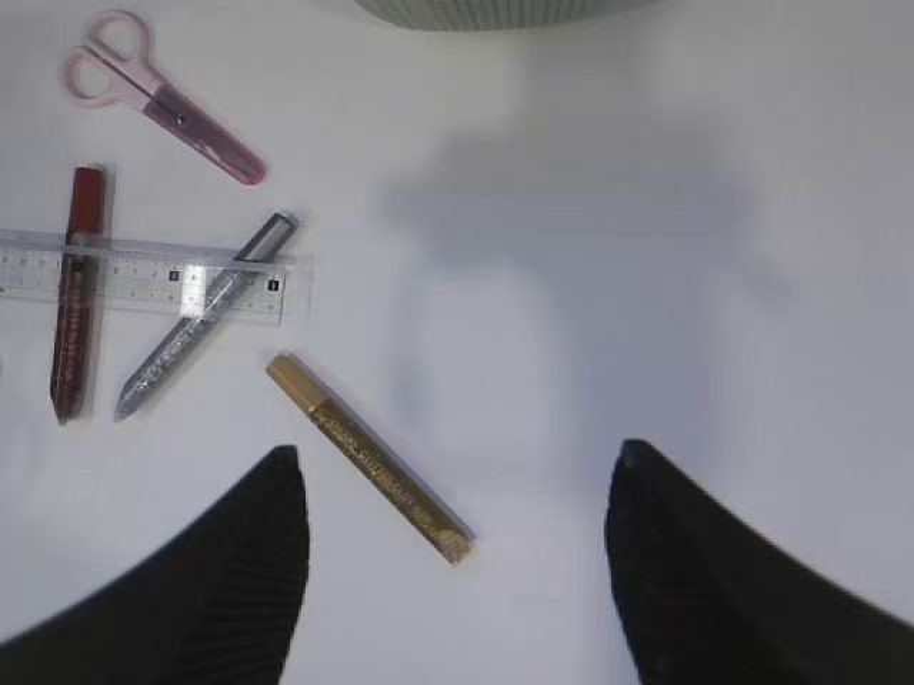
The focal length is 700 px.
Q1. left or right for the scissors
A1. left

Q2. How far does the ruler sit from the gripper fingertips (m)?
A2. 0.275

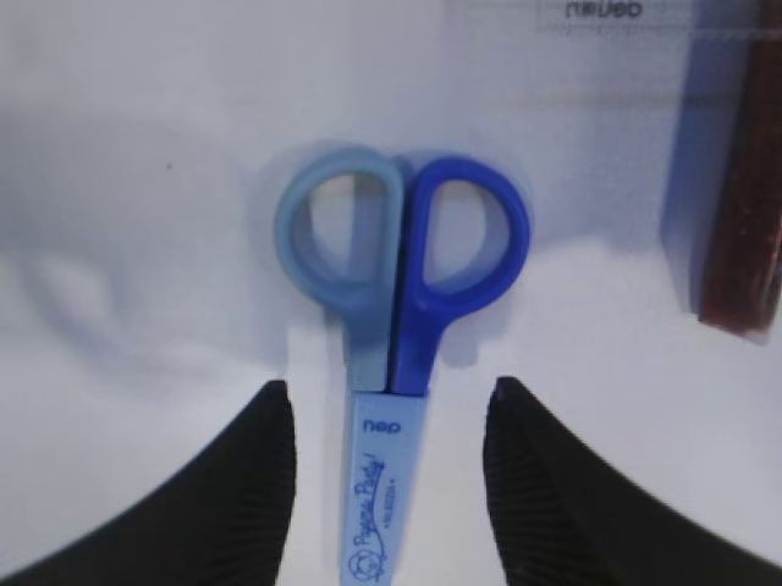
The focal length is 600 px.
Q3. How far does the scissors sit from the gripper fingertips (m)?
A3. 0.020

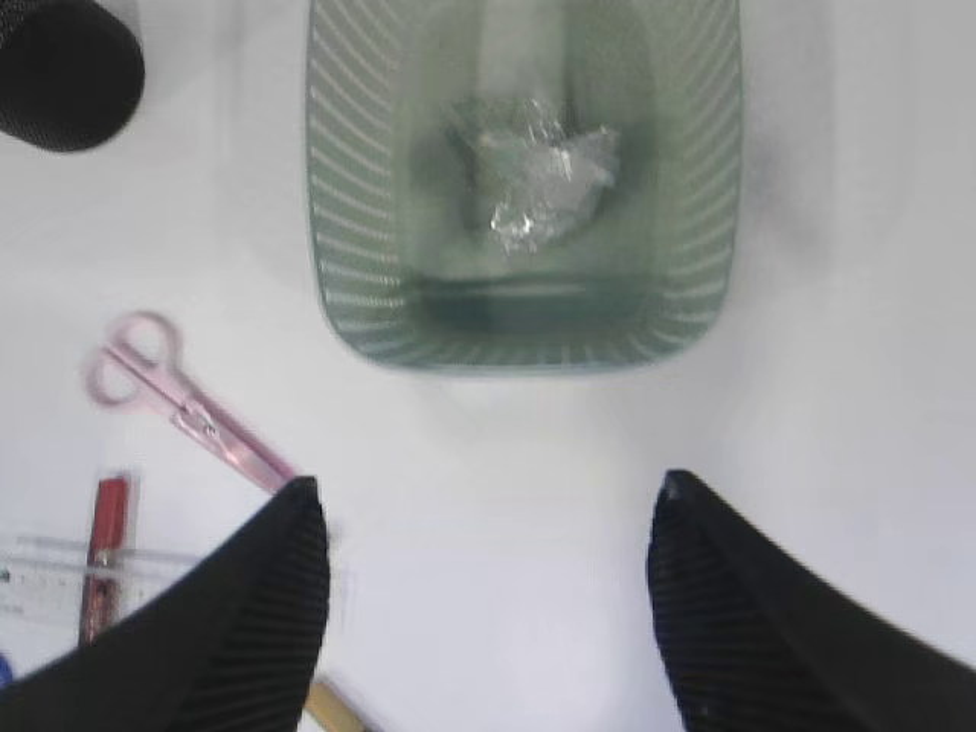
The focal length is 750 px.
Q4. How far does the pink scissors sit from the gripper fingertips (m)?
A4. 0.296

